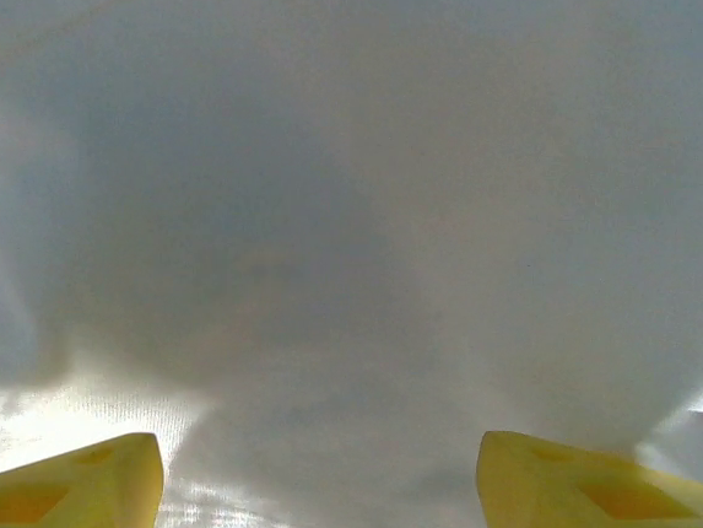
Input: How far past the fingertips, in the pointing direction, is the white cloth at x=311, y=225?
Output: 3.0 centimeters
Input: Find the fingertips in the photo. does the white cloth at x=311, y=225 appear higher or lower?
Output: higher
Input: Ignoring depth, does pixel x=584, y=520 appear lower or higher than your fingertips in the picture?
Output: lower
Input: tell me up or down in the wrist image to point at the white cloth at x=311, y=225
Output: up
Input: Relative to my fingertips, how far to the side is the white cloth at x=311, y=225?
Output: 0.2 centimeters to the left
